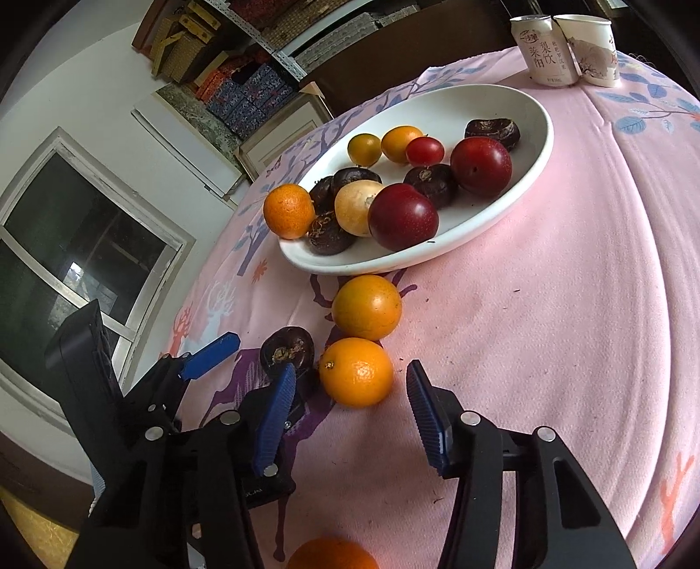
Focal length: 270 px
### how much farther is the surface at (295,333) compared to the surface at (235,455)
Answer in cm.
10.9 cm.

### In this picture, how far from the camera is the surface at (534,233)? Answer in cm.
12.4 cm.

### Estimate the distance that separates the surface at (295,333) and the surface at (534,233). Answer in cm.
16.2 cm.

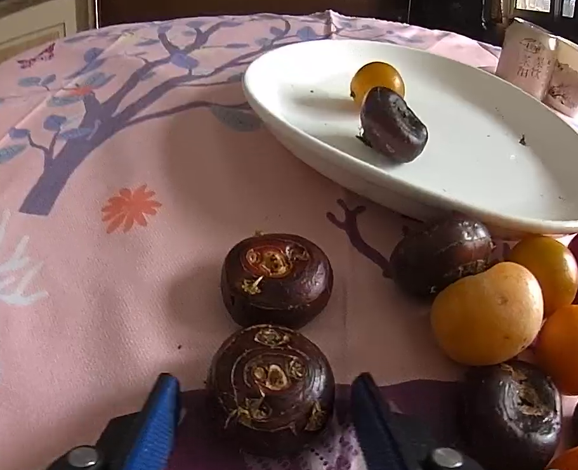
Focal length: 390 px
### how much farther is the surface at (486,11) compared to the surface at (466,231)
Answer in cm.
182.4 cm.

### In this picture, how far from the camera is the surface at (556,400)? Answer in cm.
10.4 cm.

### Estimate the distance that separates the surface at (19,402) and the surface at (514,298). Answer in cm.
17.7 cm.

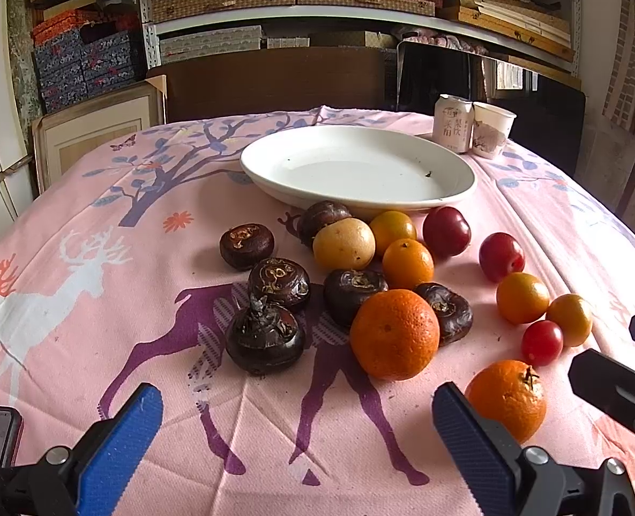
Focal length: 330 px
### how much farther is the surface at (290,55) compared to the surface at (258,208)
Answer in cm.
73.3 cm.

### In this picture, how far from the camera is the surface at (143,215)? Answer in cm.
31.0 cm.

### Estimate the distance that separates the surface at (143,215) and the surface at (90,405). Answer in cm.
21.9 cm.

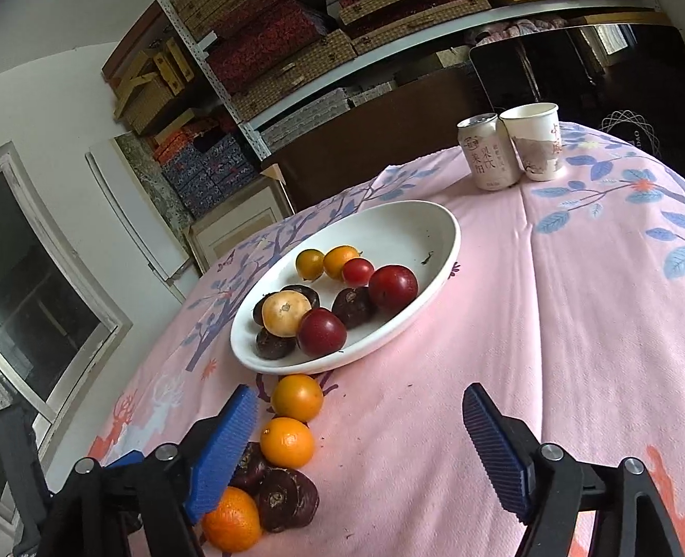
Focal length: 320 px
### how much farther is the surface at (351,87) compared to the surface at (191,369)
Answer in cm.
72.7 cm.

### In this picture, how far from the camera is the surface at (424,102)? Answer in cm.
96.6 cm.

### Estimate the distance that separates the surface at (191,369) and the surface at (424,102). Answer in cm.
106.1 cm.

